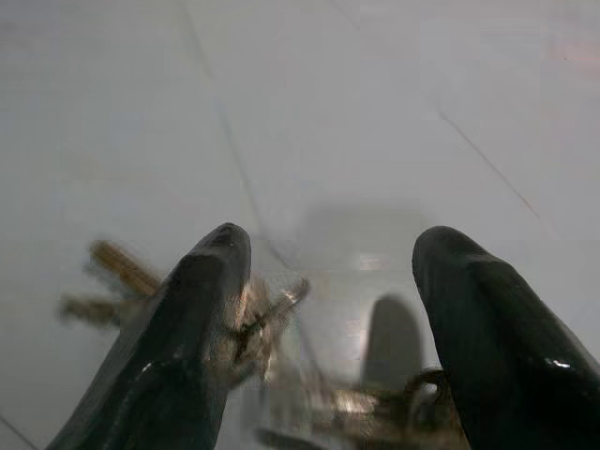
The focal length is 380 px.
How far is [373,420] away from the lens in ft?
0.290

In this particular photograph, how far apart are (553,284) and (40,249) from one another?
0.159 meters

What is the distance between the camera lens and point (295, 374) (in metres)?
0.093

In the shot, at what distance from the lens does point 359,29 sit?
0.243 m

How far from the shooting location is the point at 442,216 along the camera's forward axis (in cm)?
13.8

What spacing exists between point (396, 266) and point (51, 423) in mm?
97

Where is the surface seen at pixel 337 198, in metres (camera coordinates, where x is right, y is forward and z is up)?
(0.015, 0.137, 0.008)

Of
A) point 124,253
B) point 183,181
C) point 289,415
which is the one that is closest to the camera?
point 289,415

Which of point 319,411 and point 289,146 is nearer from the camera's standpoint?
point 319,411

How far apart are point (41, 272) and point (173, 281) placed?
5.5 cm

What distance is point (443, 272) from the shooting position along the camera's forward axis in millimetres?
91

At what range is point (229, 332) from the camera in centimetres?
8.4

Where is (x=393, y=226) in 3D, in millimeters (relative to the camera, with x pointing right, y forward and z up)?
(34, 131, -2)

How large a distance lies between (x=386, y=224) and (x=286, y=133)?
0.192ft

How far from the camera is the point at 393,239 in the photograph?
127 millimetres

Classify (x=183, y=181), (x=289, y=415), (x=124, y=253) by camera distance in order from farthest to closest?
(x=183, y=181) > (x=124, y=253) > (x=289, y=415)

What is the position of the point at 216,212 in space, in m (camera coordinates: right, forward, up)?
(-0.027, 0.124, 0.003)

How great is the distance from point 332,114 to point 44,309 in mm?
132

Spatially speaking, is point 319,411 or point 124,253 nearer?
point 319,411

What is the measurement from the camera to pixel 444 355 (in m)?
0.093

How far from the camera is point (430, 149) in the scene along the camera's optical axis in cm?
16.5

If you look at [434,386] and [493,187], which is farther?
[493,187]

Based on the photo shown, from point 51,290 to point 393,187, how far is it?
0.117 metres
